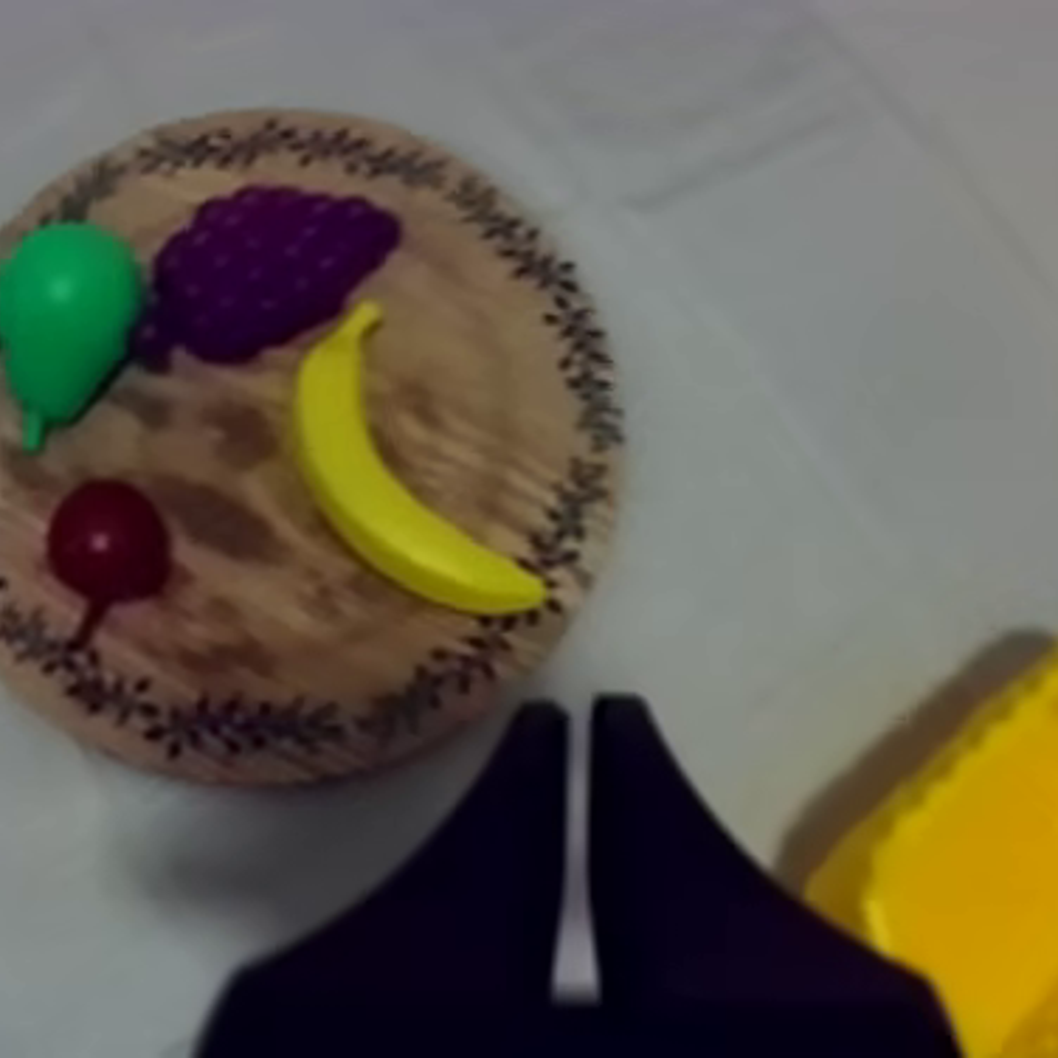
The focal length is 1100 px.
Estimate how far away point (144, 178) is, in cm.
44.3
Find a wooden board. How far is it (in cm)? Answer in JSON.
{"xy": [285, 673], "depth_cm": 40.2}
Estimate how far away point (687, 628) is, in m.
0.461
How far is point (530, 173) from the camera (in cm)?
50.3
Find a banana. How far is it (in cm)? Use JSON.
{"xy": [389, 527], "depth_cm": 39.9}
